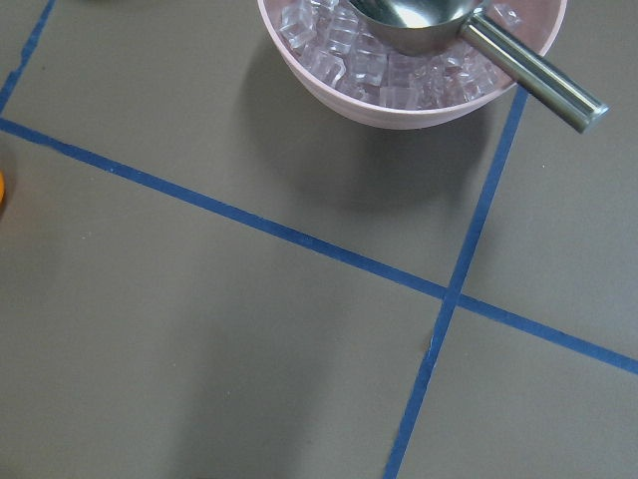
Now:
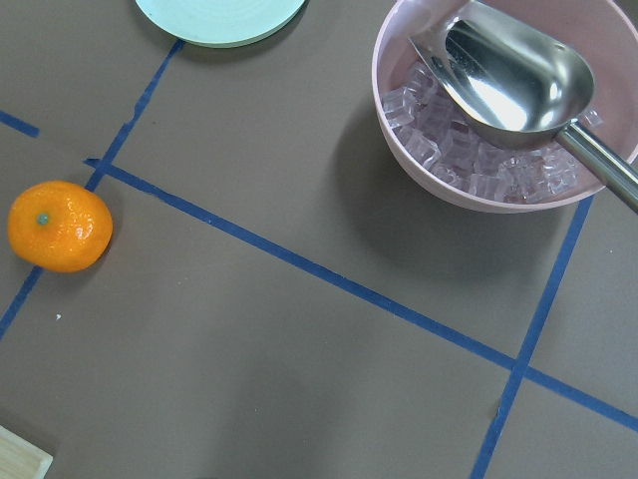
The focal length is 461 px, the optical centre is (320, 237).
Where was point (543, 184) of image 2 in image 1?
[458, 91]
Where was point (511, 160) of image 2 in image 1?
[422, 68]
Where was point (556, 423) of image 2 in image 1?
[492, 349]
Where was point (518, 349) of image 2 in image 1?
[449, 277]
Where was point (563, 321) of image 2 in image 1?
[496, 243]
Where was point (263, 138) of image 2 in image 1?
[164, 74]
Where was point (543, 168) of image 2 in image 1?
[459, 76]
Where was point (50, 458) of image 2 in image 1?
out of view
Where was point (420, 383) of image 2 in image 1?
[347, 321]
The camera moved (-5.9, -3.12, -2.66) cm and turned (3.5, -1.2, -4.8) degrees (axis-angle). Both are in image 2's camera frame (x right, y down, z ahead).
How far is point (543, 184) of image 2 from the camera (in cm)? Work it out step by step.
Match in image 1: (458, 91)
Lens distortion: small
Without the rotation = (458, 91) rotated by (-3.5, 1.2, 4.8) degrees = (477, 133)
Shift in x = 477 - 543 = -66 px
Pixels from centre = 477 - 320 = 157 px
Depth = (focal length * move right - pixels from centre * move ahead) / shift = (461 * (-5.9) - 157 * (-2.66)) / (-66) = (-2719.9 - (-417.62)) / (-66) = -2302.28 / (-66) = 34.9 cm
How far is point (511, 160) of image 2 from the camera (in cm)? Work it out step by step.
Match in image 1: (422, 68)
Lens distortion: small
Without the rotation = (422, 68) rotated by (-3.5, 1.2, 4.8) degrees = (443, 108)
Shift in x = 443 - 511 = -68 px
Pixels from centre = 443 - 320 = 123 px
Depth = (focal length * move right - pixels from centre * move ahead) / shift = (461 * (-5.9) - 123 * (-2.66)) / (-68) = (-2719.9 - (-327.18)) / (-68) = -2392.72 / (-68) = 35.2 cm
